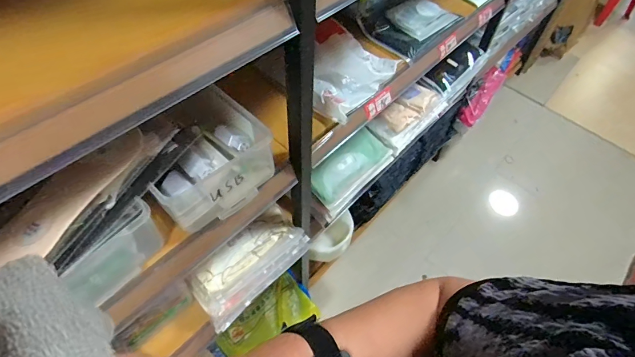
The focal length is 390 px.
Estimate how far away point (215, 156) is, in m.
0.586
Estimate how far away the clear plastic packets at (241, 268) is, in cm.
88.1
